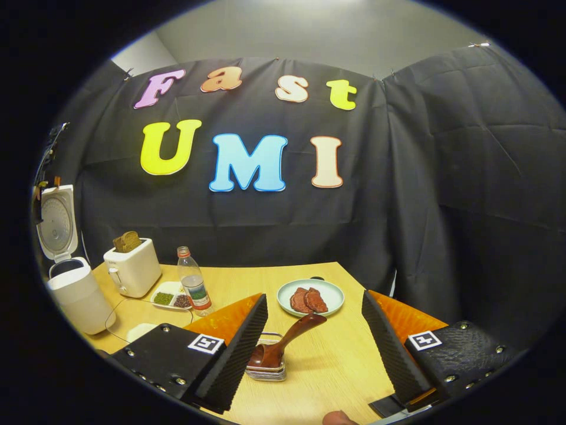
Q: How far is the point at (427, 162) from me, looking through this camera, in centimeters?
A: Its depth is about 67.9 cm.
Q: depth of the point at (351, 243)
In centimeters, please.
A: 93.1 cm.
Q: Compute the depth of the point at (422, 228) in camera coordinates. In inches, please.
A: Around 26.9 in.
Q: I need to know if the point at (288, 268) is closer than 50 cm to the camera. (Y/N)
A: N.
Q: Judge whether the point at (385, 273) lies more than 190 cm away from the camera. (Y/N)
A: N.
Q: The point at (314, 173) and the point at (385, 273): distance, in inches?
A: Looks like 26.3 in.
